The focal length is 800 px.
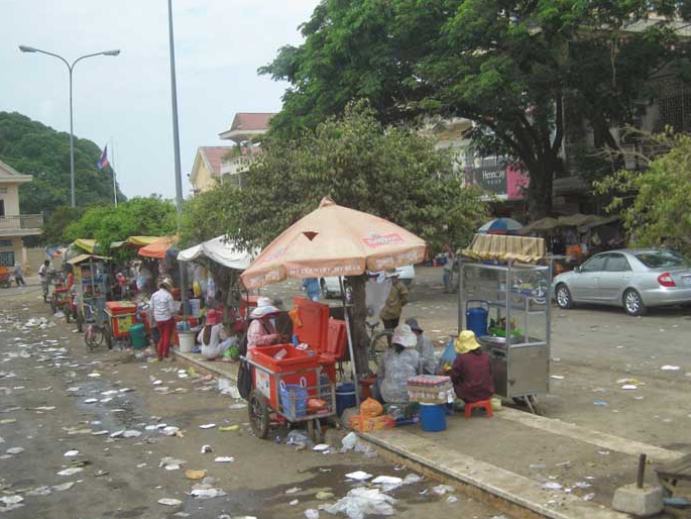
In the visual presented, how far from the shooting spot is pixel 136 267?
30.9m

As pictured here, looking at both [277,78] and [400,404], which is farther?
[277,78]

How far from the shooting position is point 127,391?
1363 cm

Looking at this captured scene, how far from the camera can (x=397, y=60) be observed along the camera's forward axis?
85.0 ft

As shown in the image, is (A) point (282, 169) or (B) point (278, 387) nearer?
(B) point (278, 387)

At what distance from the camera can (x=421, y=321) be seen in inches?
774

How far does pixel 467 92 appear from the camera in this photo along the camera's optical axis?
22793mm

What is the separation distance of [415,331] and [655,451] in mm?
3343

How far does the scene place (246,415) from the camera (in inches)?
439

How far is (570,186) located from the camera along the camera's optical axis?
32.2m

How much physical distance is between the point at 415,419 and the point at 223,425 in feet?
9.16

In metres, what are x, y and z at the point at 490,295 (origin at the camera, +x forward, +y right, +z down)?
(11.32, 2.05, 0.51)

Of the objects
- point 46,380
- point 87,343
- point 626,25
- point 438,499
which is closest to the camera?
point 438,499

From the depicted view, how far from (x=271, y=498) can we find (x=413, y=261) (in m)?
3.23

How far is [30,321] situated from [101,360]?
416 inches

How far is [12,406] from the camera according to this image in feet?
41.7

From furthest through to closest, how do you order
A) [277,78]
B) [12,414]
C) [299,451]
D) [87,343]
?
[277,78], [87,343], [12,414], [299,451]

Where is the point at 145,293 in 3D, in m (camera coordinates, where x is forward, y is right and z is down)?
(26.58, -6.57, 1.11)

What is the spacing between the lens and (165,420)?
11150 mm

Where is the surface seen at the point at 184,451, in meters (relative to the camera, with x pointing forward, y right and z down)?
(9.32, -1.87, 2.23)

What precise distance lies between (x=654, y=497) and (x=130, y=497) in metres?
4.67

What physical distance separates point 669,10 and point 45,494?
19.1m

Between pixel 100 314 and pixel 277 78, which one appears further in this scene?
pixel 277 78
